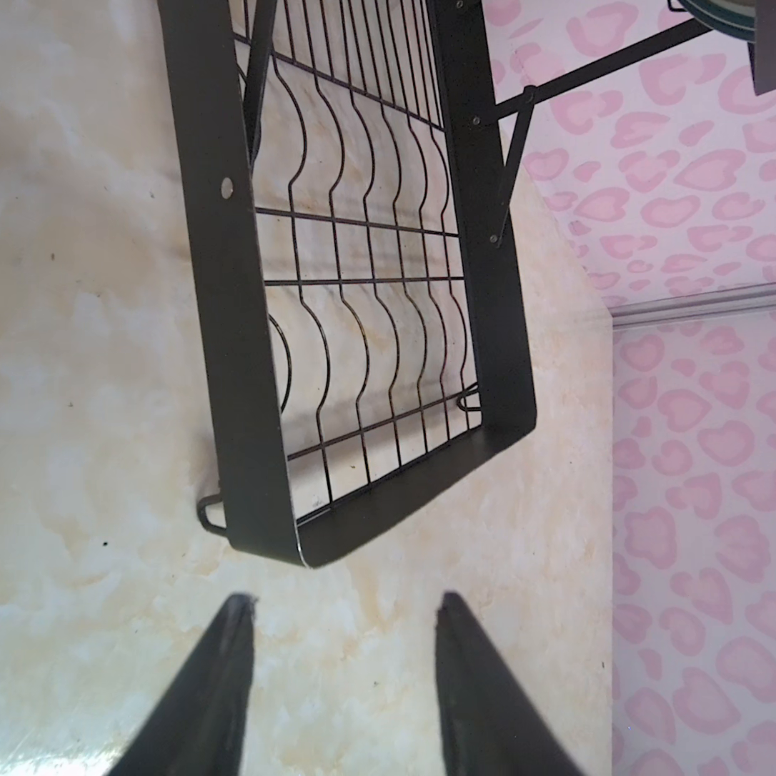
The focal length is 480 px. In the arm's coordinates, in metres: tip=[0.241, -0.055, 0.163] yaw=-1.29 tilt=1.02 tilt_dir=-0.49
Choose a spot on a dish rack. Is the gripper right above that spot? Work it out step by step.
Dish rack: at (299, 289)
Spot straight below the gripper: (59, 528)
Error right in the image ≈ 0.119 m
Error up in the image ≈ 0.120 m
Image right, in the arm's axes = (cos(yaw), sin(yaw)) = (cos(-1.29), sin(-1.29)) = (0.277, -0.961)
Image up, in the arm's axes = (-sin(yaw), cos(yaw)) = (0.961, 0.277)
Move = error right × image right + error up × image up = 0.119 × (0.277, -0.961) + 0.120 × (0.961, 0.277) = (0.148, -0.081) m
Target = tip + move = (0.241, -0.055) + (0.148, -0.081) = (0.389, -0.136) m
Length of the move = √(0.148² + (-0.081)²) = 0.169 m
Lined up (within 0.02 m)? 0.169 ≥ 0.02, so no
